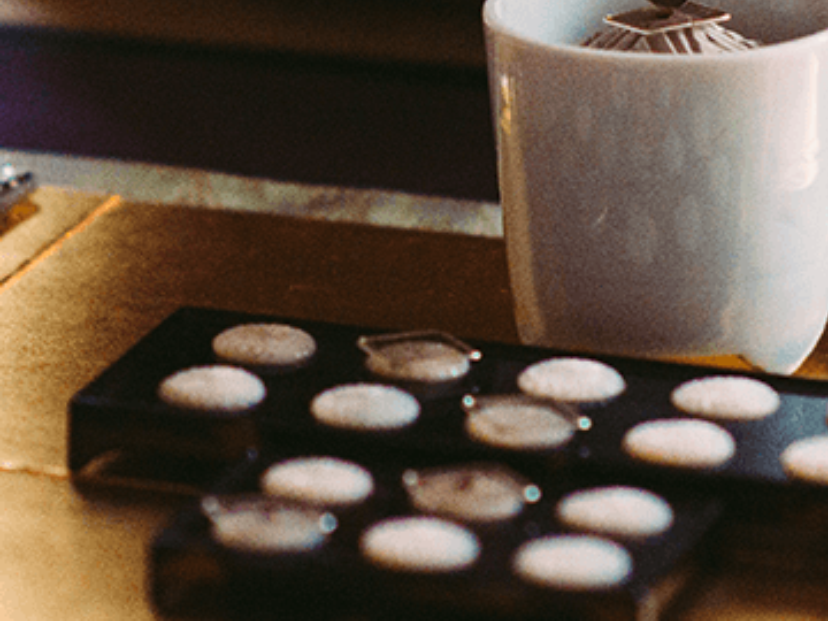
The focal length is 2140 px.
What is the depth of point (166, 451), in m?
0.38
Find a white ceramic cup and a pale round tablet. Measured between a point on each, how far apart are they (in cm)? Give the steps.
White ceramic cup: at (672, 162), depth ≈ 38.9 cm
Pale round tablet: at (265, 525), depth ≈ 33.9 cm
Offset across the image ≈ 8.7 cm
Depth offset = 38.9 - 33.9 = 5.0 cm
Total distance = √(offset across the image² + depth offset²) = √(8.7² + 5.0²) = 10.0 cm
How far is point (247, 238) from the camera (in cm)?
48.4
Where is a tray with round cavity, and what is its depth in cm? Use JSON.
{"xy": [553, 426], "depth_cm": 36.7}
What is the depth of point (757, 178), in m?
0.40
